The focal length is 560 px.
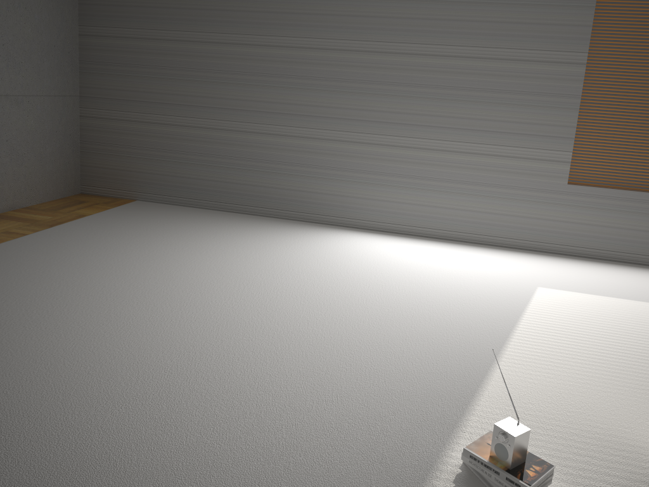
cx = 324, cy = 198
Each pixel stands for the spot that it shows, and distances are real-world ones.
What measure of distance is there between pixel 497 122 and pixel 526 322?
2.21 m

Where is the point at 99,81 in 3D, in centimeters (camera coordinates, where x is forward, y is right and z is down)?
(606, -244, -127)

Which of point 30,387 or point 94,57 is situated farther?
point 94,57

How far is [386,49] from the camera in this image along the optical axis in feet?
17.3

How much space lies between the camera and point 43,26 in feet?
18.1

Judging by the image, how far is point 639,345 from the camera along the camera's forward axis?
3332mm

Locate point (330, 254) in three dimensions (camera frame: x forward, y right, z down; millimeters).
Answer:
(4710, 51, 470)

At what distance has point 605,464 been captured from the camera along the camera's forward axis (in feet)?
7.21

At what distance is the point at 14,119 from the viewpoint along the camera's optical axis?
5297 millimetres

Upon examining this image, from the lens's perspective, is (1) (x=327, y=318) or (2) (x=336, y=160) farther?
(2) (x=336, y=160)

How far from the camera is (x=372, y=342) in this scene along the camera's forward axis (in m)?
3.11

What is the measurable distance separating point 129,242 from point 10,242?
2.91 feet

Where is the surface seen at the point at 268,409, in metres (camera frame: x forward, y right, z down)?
(2.40, -0.24, 0.90)

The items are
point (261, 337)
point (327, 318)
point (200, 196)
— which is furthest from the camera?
point (200, 196)

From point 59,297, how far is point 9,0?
3.16 m

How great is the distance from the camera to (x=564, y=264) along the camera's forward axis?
194 inches

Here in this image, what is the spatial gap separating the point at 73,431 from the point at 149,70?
4444 mm

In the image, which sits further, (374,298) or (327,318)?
(374,298)

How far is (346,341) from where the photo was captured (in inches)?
122

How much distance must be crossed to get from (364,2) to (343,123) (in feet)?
3.76

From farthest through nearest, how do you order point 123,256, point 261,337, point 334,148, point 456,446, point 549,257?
1. point 334,148
2. point 549,257
3. point 123,256
4. point 261,337
5. point 456,446

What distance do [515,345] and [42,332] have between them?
260 cm

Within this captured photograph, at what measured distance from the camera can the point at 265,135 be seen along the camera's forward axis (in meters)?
5.72
